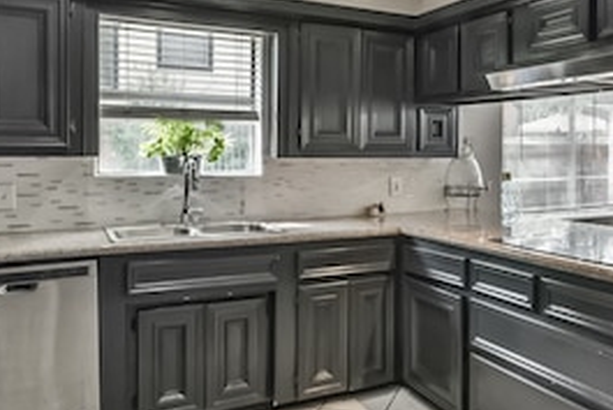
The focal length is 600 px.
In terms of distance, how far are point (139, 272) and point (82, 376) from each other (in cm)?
49

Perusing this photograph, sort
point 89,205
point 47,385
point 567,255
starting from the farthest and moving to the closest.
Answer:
point 89,205 > point 47,385 > point 567,255

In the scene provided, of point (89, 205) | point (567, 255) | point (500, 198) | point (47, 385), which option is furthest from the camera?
point (500, 198)

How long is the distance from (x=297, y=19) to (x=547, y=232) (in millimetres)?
1829

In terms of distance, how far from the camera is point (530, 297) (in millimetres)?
2388

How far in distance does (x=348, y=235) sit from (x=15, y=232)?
1.66 metres

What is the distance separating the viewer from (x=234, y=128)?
11.9 feet

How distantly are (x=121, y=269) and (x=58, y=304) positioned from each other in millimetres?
276

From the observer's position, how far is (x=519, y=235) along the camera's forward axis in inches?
110

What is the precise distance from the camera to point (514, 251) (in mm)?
2409

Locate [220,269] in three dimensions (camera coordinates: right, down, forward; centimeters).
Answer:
(-39, 29, 300)

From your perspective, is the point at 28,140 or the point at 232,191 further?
the point at 232,191

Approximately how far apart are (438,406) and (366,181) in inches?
57.3

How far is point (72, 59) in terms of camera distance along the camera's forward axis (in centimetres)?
302

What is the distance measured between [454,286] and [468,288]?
0.35ft

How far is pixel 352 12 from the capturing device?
11.4 feet

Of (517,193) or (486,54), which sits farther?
(517,193)

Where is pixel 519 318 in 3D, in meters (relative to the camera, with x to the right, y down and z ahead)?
(0.91, 0.47, 2.48)

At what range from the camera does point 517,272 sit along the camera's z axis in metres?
2.46

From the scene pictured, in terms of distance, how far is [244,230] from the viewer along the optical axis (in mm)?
3349

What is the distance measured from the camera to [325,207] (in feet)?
12.6

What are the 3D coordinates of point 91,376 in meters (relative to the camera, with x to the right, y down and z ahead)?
(-0.91, 0.73, 2.86)

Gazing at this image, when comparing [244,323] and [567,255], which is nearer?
[567,255]
